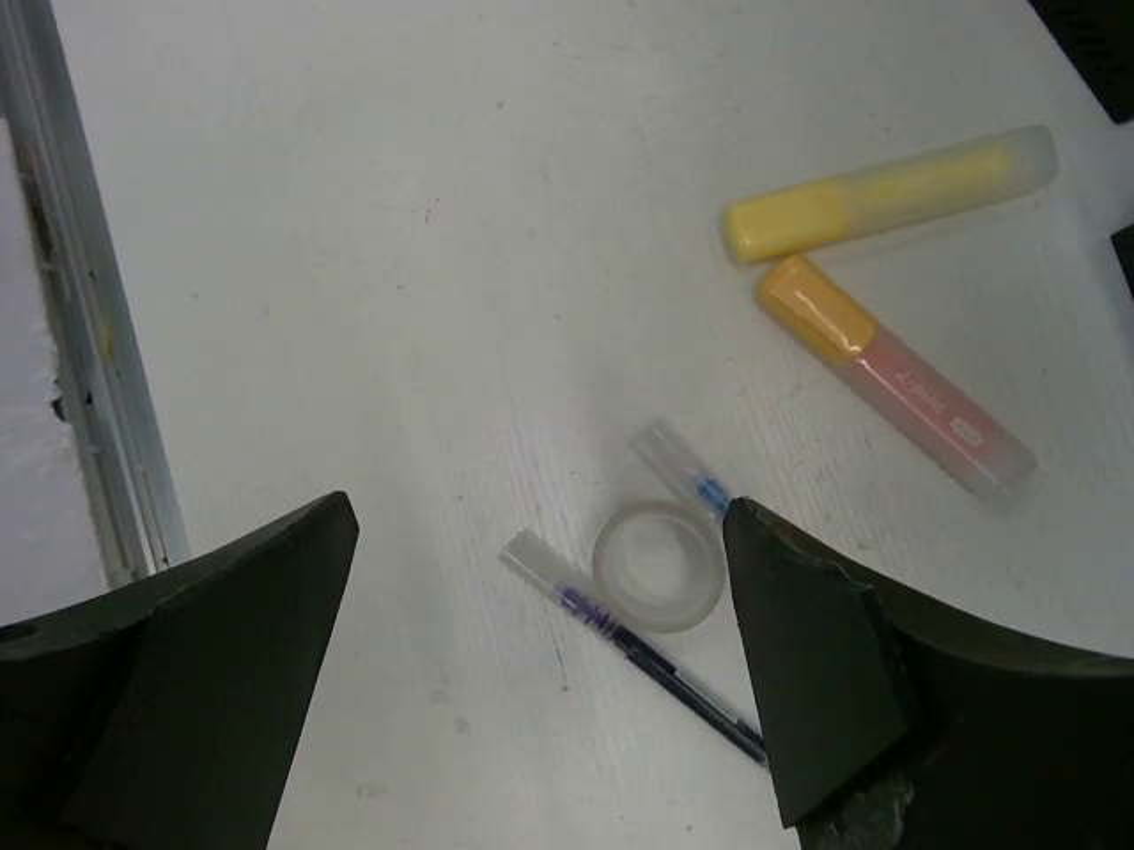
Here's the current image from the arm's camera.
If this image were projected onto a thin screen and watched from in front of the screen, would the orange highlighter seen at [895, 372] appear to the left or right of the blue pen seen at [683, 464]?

Right.

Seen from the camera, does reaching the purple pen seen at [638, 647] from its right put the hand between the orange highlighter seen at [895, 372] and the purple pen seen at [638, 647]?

Yes.

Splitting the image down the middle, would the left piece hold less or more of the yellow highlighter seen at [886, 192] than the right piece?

Less.

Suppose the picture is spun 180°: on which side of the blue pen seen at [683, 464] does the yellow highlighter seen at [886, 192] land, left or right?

Left.

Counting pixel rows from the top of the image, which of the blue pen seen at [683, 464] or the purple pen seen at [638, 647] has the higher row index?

The purple pen.

